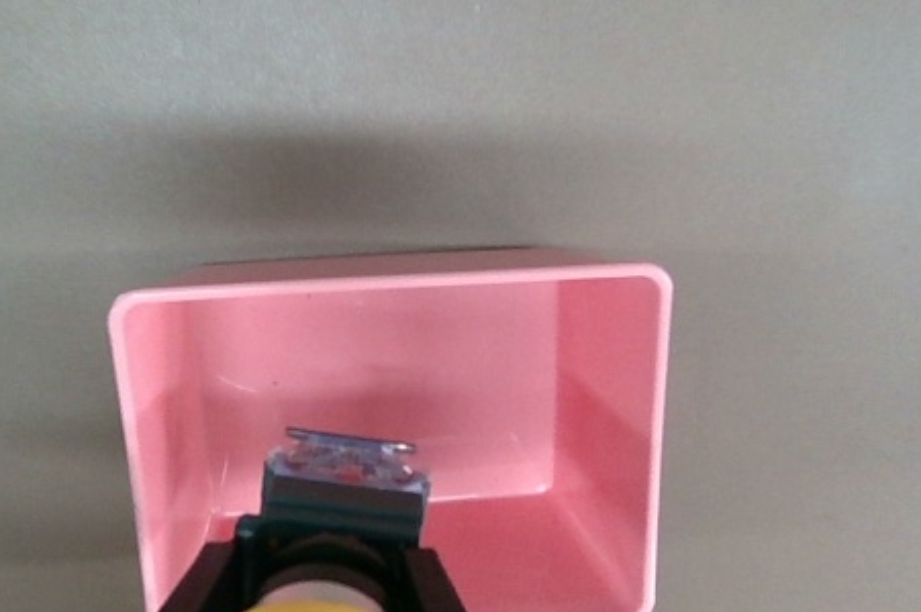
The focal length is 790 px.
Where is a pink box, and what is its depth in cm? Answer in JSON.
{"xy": [511, 362], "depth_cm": 28.2}
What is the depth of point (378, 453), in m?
0.182
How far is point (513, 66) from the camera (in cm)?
26.0
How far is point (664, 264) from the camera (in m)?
0.281
